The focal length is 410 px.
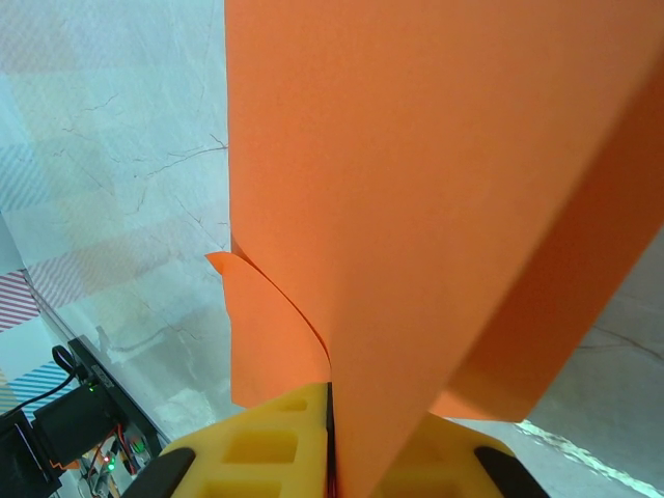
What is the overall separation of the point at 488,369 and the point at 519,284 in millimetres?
23

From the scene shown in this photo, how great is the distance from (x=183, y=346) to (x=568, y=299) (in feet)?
0.649

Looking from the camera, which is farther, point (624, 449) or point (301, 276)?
point (301, 276)

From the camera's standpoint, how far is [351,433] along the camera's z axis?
0.067 metres

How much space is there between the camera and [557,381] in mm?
77

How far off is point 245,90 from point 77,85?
12.7cm

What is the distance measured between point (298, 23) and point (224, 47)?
31 mm

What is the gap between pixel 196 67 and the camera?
118 mm

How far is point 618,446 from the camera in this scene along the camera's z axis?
2.91 inches

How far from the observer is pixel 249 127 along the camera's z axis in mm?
110

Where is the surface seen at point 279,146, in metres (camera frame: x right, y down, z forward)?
(-0.012, -0.026, 0.103)

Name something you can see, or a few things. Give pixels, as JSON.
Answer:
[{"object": "paper", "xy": [437, 206]}]

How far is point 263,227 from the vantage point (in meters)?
0.119

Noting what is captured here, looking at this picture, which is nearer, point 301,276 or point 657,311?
point 657,311

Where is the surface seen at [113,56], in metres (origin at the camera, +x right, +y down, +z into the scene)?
(-0.080, -0.072, 0.151)

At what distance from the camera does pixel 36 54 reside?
0.206 metres

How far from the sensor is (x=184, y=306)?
0.647 ft

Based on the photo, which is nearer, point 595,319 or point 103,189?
point 595,319
